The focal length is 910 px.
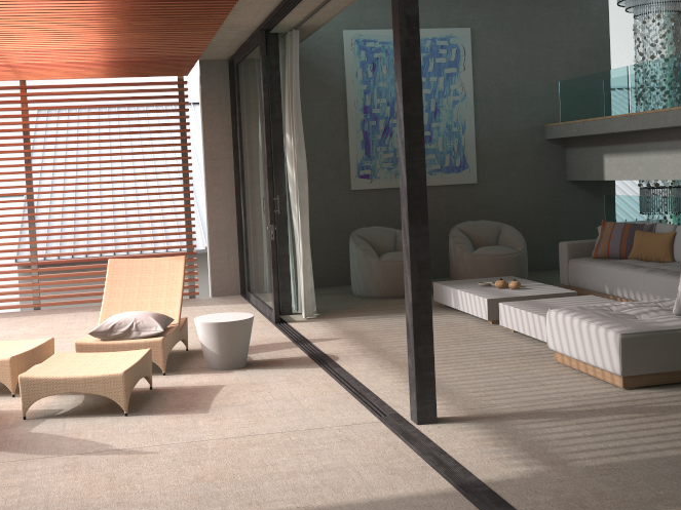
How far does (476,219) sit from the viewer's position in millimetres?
12155

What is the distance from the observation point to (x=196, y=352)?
785cm

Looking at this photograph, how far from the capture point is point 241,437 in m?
5.26

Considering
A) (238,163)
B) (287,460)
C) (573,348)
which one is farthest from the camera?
(238,163)

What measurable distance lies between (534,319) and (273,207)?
2850 mm

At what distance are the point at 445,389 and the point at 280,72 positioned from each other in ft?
15.4

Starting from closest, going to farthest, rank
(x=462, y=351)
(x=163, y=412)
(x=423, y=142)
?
(x=423, y=142) → (x=163, y=412) → (x=462, y=351)

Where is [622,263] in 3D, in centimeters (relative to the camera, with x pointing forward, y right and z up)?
(946, 289, -8)

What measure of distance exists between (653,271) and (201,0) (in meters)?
4.92

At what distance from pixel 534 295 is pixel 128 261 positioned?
3.72 metres

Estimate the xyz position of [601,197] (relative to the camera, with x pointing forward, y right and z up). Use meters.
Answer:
(12.58, 3.56, 0.79)

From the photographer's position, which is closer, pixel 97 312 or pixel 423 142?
pixel 423 142

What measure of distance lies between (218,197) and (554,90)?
187 inches

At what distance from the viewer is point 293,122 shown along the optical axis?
9.19 metres

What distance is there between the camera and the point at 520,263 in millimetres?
10696

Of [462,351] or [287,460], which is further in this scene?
[462,351]

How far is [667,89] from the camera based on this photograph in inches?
391

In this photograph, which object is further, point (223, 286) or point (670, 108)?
point (223, 286)

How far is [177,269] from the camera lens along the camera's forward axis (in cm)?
791

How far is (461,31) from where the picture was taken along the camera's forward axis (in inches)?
467

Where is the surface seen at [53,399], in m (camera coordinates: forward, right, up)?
(6.35, -2.01, -1.02)

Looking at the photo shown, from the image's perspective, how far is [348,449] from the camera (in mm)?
4956

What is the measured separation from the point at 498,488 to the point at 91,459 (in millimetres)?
2199
